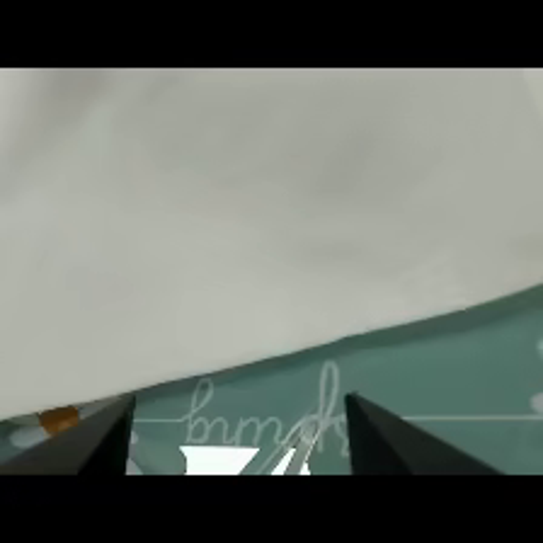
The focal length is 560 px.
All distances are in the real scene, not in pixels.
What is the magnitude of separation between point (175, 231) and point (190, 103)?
57 millimetres

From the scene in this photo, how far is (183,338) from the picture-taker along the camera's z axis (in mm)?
272

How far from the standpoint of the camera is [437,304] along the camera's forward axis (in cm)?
20.6

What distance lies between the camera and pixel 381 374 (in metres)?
0.229

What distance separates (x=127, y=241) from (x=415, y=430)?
0.165 m

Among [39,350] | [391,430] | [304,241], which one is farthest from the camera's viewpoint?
[39,350]

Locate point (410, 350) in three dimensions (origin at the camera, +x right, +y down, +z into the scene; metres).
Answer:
(0.069, 0.019, 0.219)

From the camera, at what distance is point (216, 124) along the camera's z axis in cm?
22.4

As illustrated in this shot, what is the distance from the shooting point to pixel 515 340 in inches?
7.81

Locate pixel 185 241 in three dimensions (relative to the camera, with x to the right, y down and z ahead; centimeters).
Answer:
(-2.3, -2.8, 25.4)

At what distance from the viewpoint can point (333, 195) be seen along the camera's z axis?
0.697 feet

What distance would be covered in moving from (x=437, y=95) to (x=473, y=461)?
11.6 cm

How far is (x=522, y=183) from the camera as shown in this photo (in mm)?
179

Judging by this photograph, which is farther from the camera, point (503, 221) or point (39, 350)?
point (39, 350)

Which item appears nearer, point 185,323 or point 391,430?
point 391,430

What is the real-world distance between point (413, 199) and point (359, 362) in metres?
0.071

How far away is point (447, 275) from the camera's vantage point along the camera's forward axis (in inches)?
7.90

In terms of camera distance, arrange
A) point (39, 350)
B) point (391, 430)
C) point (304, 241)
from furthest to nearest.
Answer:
point (39, 350) > point (304, 241) > point (391, 430)

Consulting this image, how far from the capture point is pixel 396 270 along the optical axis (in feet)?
0.690

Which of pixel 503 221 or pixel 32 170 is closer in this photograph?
pixel 503 221

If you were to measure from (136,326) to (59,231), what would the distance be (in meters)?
0.065

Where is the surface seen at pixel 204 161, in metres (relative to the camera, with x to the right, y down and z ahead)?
(-0.013, -0.059, 0.234)

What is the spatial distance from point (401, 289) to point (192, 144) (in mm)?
104
